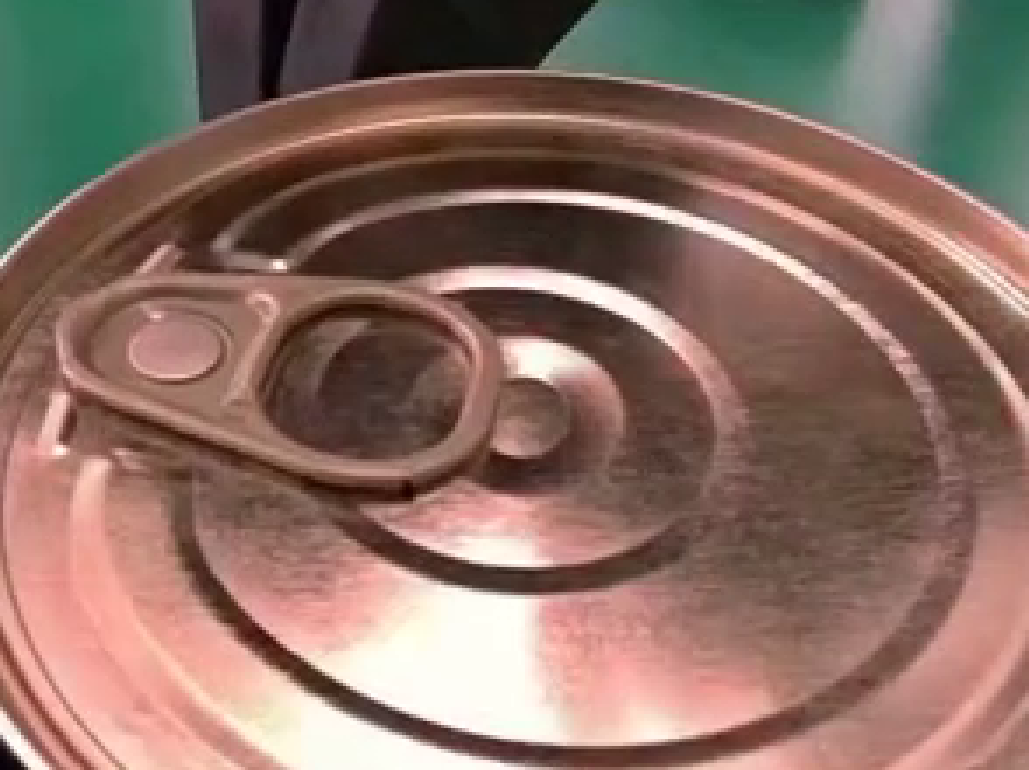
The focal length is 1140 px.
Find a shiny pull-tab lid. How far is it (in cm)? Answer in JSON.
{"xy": [169, 337], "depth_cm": 8.7}
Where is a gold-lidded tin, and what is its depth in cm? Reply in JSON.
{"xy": [628, 733], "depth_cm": 6.6}
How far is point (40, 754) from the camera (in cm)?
6.3
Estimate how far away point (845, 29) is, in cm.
29.1
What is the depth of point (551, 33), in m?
0.124
